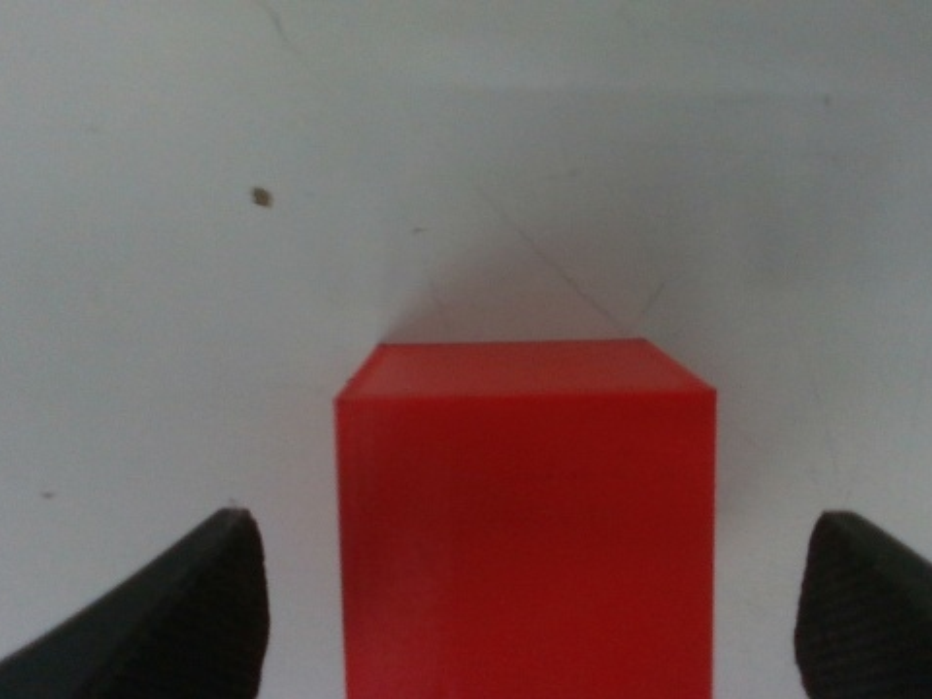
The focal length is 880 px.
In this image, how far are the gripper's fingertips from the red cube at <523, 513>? 0.9 cm in a straight line.
